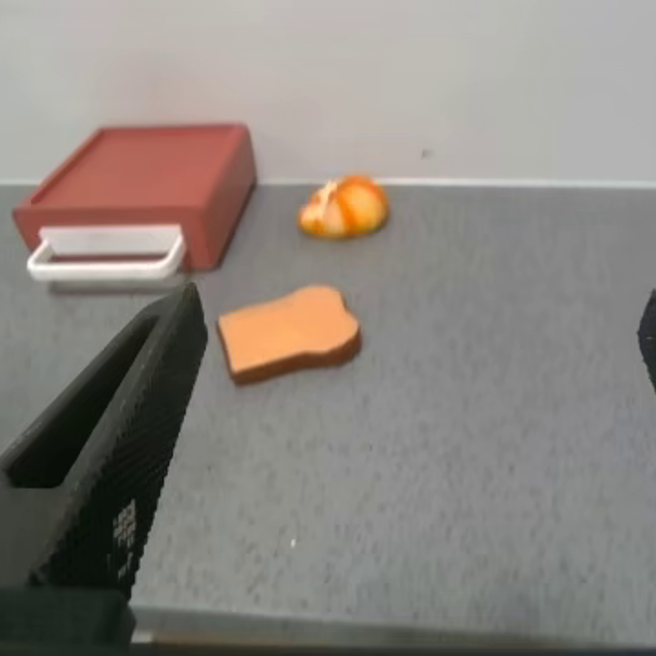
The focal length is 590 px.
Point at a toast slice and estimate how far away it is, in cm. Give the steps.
Location: (285, 332)
Opposite edges: (224, 346), (354, 317)
Span in the image = sqrt((354 - 224)^2 + (346 - 317)^2) = 133 px
Real span: about 11.6 cm
Distance from the camera = focal length * real span / span in the image = 590 * 11.6 / 133 = 51.5 cm
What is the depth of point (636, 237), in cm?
65.4
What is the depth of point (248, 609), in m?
0.361
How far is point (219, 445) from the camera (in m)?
0.457
